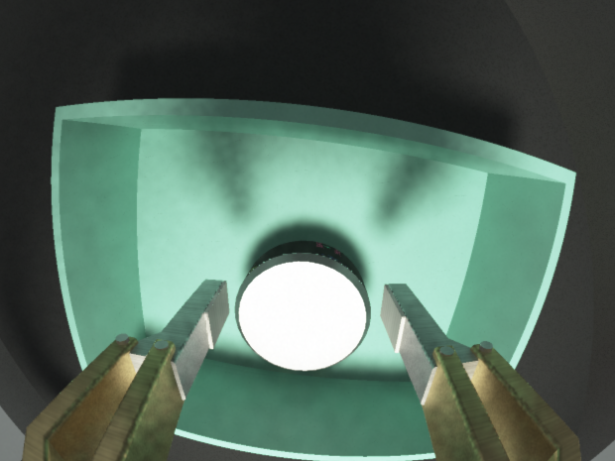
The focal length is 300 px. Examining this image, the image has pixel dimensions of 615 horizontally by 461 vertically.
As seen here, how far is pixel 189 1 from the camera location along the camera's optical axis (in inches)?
6.34

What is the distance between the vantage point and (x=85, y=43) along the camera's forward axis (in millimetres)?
167

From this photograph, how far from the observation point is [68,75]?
174mm

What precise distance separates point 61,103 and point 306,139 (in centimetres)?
22.4

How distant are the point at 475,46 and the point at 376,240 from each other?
164mm

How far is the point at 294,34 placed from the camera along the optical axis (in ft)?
0.549

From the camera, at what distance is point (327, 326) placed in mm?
172

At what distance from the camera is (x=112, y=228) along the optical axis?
0.167 m

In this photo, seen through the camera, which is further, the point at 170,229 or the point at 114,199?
the point at 170,229

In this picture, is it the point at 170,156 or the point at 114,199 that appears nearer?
the point at 114,199

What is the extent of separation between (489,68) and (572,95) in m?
1.397

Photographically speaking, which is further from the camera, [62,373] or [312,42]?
[62,373]

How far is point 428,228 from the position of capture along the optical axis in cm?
19.1

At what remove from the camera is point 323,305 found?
169mm

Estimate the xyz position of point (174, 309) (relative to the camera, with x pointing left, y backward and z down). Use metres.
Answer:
(0.106, -0.213, 0.063)

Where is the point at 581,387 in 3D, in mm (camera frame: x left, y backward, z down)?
(-371, -234, 213)

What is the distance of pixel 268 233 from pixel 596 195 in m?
1.676

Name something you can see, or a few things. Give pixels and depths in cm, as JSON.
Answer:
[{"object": "can", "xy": [303, 306], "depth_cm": 16.9}, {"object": "bin", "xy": [277, 192], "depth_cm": 19.0}]
